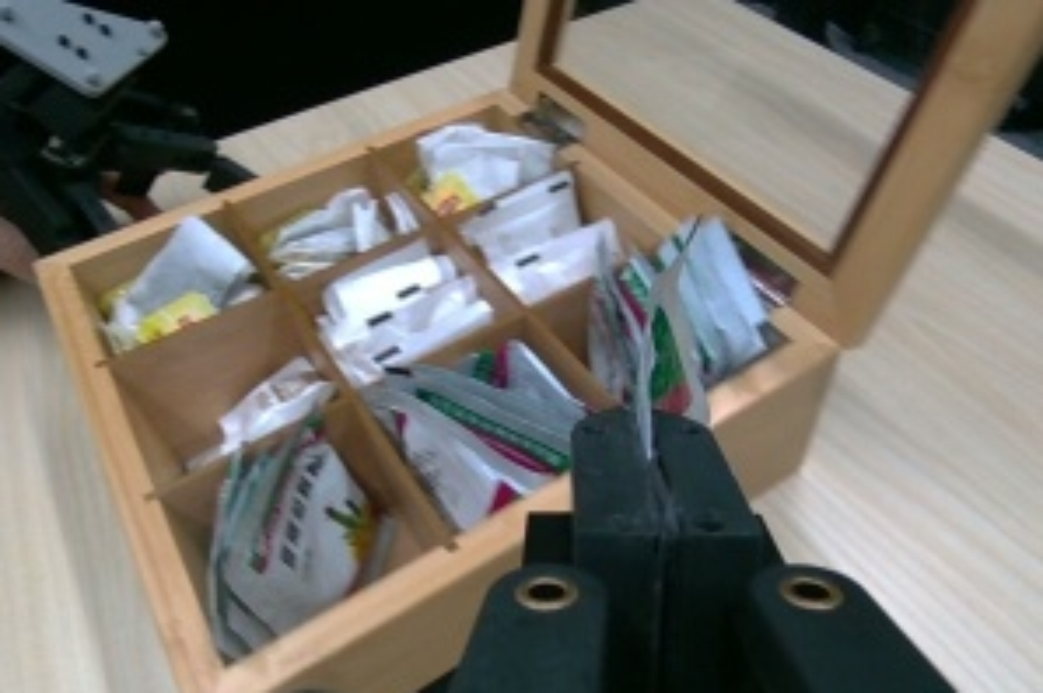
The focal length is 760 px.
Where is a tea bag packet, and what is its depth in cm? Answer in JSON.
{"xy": [481, 162], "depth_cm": 35.4}
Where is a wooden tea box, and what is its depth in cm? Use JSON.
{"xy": [628, 71], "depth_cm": 54.6}
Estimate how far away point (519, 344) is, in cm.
26.9
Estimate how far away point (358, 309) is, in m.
0.305
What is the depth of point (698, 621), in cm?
7.9
